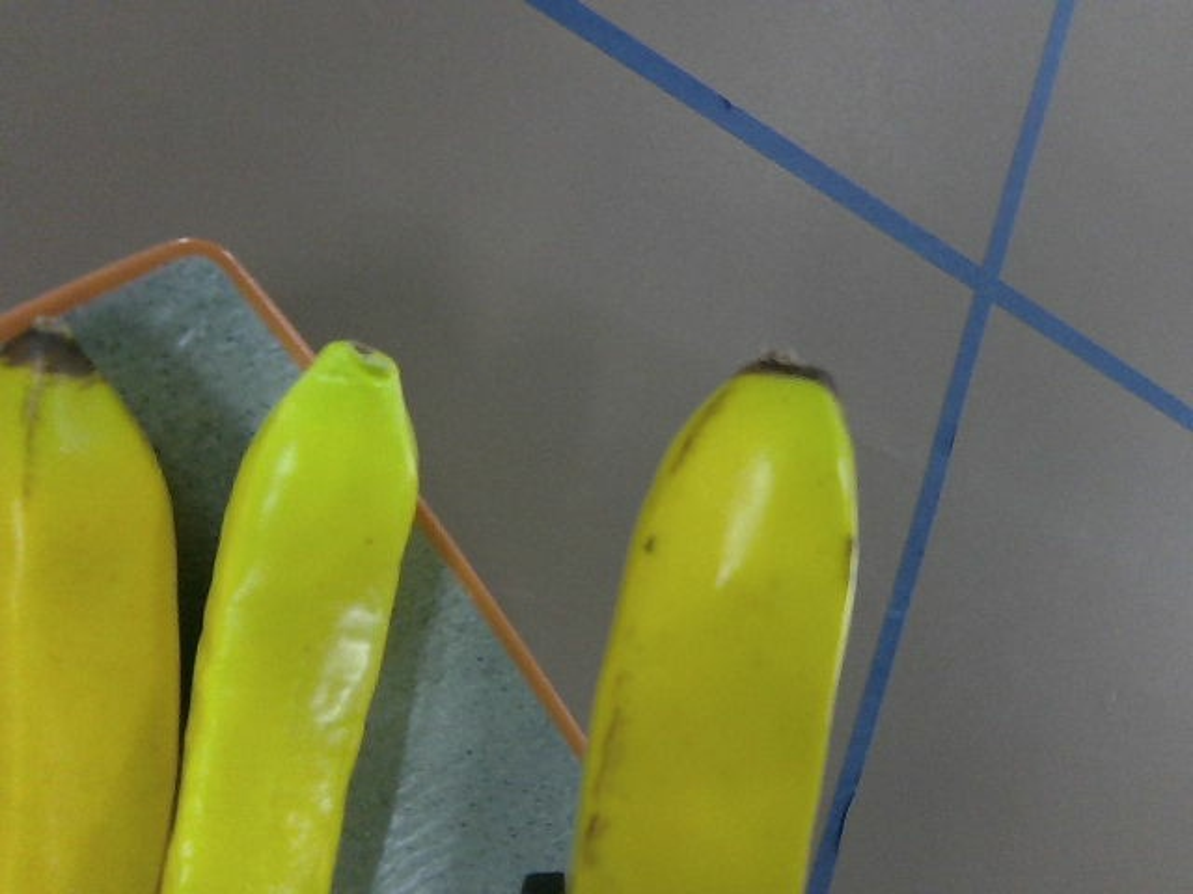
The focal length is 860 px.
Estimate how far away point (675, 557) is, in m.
0.128
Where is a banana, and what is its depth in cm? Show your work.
Location: (735, 604)
Edge pixels: (616, 615), (842, 653)
Size in the image = √((842 - 616)² + (653 - 615)²) = 229 px
True size ≈ 3.4 cm
Depth = focal length × true size / size in the image = 860 × 3.4 / 229 = 12.8 cm
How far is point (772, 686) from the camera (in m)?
0.124
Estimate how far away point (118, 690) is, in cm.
15.2
